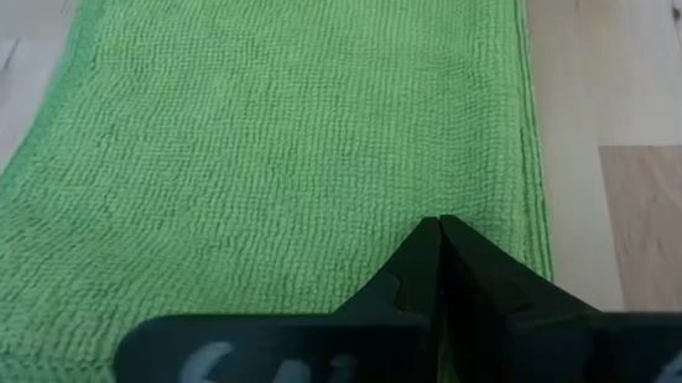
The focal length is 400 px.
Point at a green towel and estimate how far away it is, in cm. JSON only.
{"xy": [287, 110], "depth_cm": 12.7}
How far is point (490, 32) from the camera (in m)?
0.13
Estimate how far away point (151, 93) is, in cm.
13.2
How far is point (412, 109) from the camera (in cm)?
12.6
